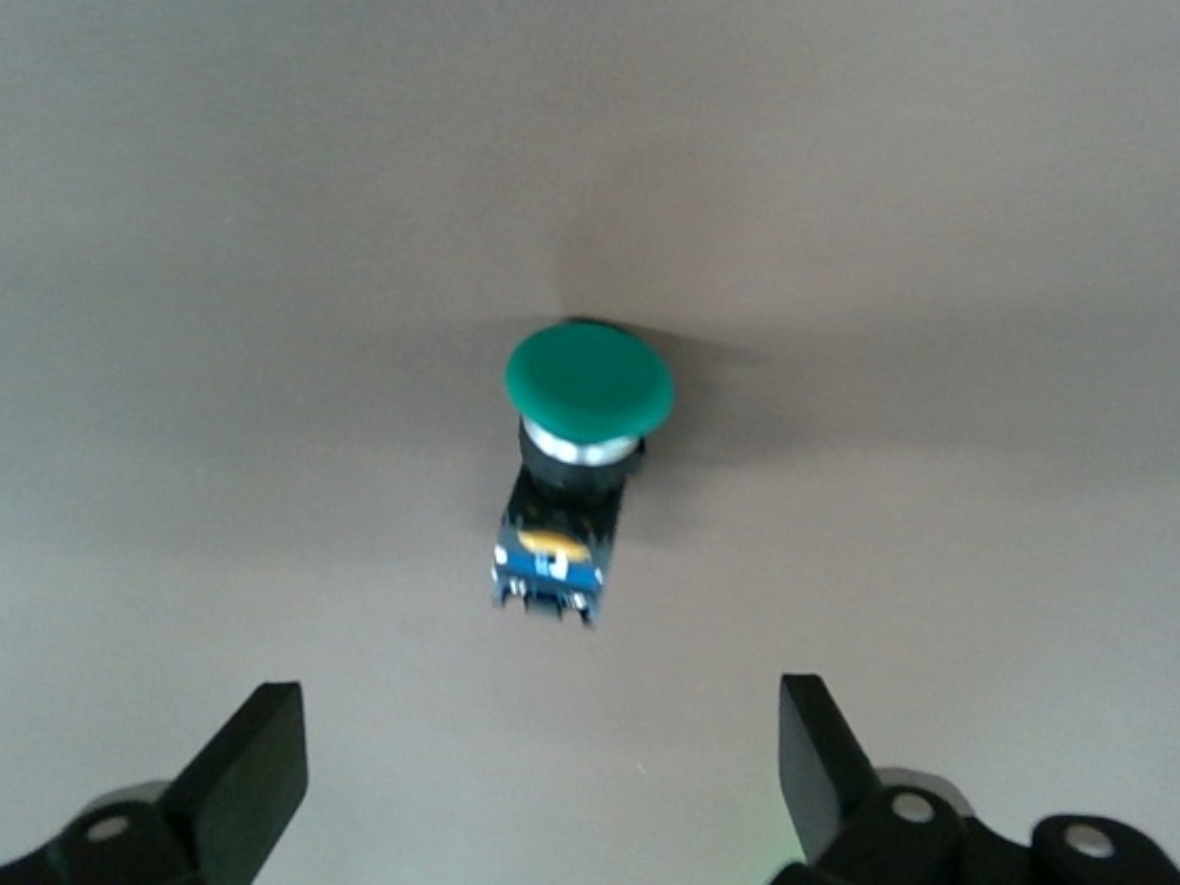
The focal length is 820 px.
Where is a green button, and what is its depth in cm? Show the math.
Location: (583, 379)
Opposite edges: (507, 382), (669, 382)
Apparent size = 669 − 507 = 162 px
Real size ≈ 3.8 cm
Depth = focal length × real size / apparent size = 820 × 3.8 / 162 = 19.2 cm
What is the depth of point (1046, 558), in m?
0.227
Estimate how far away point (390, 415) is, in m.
0.230
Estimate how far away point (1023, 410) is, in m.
0.198
